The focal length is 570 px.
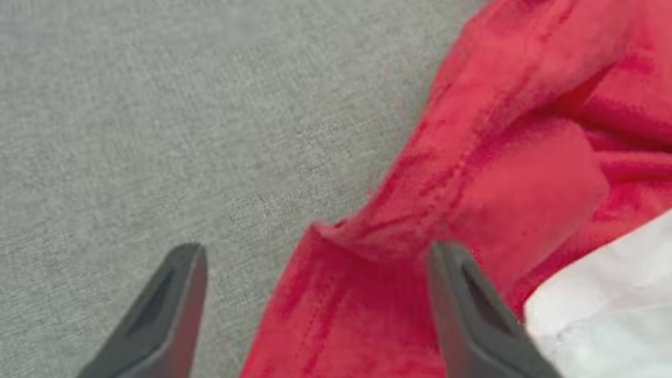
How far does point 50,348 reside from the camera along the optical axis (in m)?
0.155

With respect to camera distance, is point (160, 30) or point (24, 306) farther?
point (160, 30)

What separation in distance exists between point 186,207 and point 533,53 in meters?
0.111

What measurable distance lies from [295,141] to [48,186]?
0.276 ft

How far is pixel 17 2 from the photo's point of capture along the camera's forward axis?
0.730 feet

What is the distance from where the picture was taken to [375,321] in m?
0.144

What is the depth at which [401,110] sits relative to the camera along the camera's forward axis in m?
0.209

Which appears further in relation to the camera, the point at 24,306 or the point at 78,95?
the point at 78,95

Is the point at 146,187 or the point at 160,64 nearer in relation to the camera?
the point at 146,187

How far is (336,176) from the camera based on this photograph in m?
0.192

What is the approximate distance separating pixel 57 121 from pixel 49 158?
1.5 cm

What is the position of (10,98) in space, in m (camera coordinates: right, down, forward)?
(-0.117, -0.033, 0.196)

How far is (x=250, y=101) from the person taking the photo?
0.204m

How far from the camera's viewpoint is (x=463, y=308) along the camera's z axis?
8.7cm

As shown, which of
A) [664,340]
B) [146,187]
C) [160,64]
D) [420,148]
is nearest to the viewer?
[420,148]

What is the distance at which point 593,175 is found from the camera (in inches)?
6.31

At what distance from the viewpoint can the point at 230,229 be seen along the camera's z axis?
17.8 cm

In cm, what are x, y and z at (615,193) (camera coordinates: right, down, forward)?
(9.3, 0.2, 19.3)

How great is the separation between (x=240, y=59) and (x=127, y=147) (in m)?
0.055

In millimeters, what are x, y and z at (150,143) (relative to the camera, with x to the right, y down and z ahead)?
(-64, -16, 191)

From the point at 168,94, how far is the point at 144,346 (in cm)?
14.2

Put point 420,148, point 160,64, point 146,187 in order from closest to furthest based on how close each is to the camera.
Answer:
1. point 420,148
2. point 146,187
3. point 160,64

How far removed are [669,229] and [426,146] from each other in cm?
10.1
